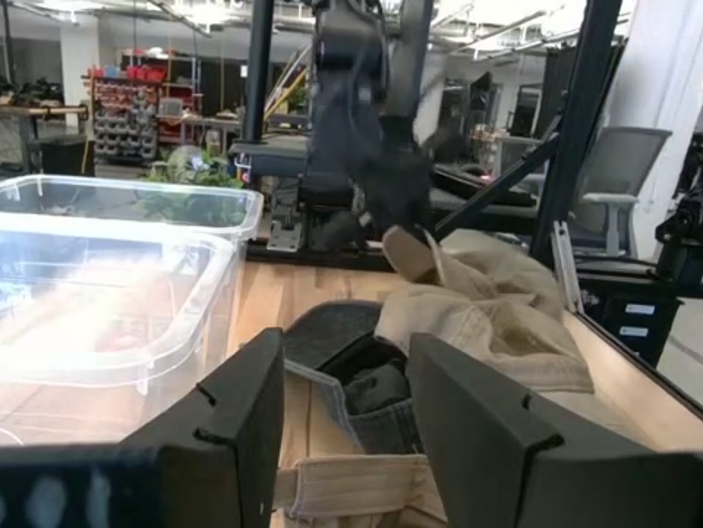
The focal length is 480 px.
Let me know the depth of point [653, 330]. Reply in plain English.
About 29.2in from the camera.
Could you figure out which of point [283, 307] and point [202, 433] is farther away? Reply in plain English.
I think point [283, 307].
What's the range from the camera to point [488, 433]? Reply in plain English.
2.8in.
Depth comparison between point [481, 398] and point [585, 335]: which is farther? Reply in plain English.
Point [585, 335].
